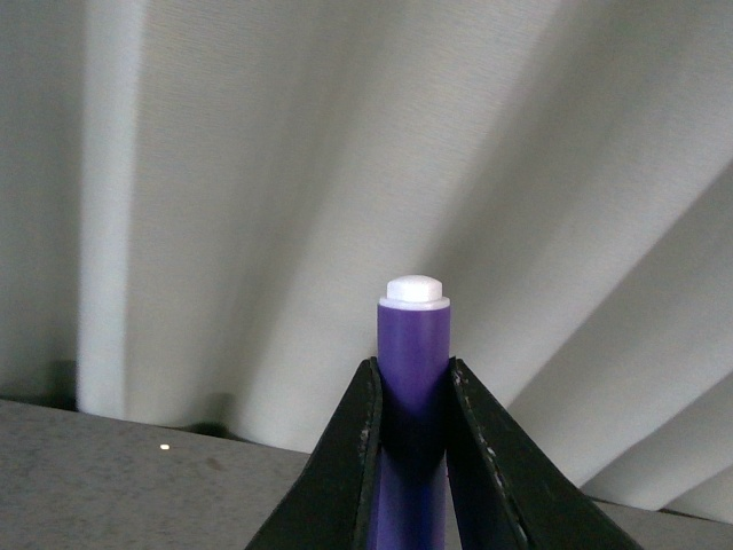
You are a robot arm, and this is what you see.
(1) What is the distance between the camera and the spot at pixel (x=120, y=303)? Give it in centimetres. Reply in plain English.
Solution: In camera coordinates, the spot at pixel (x=120, y=303) has a depth of 31.3 cm.
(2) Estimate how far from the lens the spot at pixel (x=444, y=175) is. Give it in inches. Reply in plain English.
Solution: The z-distance from the camera to the spot at pixel (x=444, y=175) is 10.3 in.
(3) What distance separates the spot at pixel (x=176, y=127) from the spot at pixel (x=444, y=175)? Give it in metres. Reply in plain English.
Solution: A straight line from the spot at pixel (x=176, y=127) to the spot at pixel (x=444, y=175) would be 0.149 m long.
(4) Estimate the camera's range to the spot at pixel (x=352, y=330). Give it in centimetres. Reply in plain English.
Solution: The camera sees the spot at pixel (x=352, y=330) at a depth of 34.2 cm.
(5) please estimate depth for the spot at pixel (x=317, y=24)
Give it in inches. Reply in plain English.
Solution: In this image, the depth of the spot at pixel (x=317, y=24) is roughly 9.4 in.
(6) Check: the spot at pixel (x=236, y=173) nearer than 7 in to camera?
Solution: no
